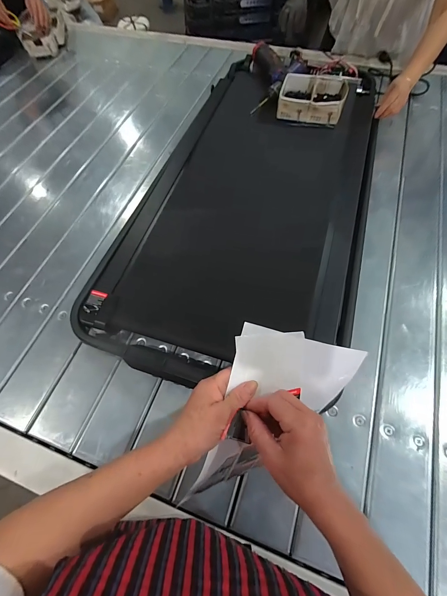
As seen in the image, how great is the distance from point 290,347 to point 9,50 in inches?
80.92

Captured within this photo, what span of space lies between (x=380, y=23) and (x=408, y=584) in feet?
4.90

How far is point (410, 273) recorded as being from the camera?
26.24 inches

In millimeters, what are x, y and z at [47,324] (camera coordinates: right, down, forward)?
(-396, 60, 637)

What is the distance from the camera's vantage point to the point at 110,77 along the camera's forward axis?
123.0 centimetres

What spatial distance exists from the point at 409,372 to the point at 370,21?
1291mm

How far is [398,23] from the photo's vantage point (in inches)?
41.95

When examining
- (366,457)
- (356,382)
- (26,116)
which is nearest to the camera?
(366,457)

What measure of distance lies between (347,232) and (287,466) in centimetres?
55.5

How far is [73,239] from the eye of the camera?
0.73m

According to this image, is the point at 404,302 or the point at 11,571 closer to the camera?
the point at 11,571

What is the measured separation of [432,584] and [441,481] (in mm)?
139

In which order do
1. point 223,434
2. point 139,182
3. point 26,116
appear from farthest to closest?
1. point 26,116
2. point 139,182
3. point 223,434

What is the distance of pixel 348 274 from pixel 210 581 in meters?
0.54

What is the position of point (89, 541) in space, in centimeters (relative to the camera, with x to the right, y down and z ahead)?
(-12.0, 21.8, 25.4)

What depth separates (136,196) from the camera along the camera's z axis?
84.5 centimetres

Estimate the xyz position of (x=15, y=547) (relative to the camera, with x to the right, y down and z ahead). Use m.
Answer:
(-0.166, 0.199, 0.227)

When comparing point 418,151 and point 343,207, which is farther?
point 418,151

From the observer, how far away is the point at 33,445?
525mm

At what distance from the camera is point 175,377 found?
49.4 cm

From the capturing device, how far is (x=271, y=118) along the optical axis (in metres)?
0.86

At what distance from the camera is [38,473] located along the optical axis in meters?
0.50

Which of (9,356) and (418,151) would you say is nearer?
(9,356)
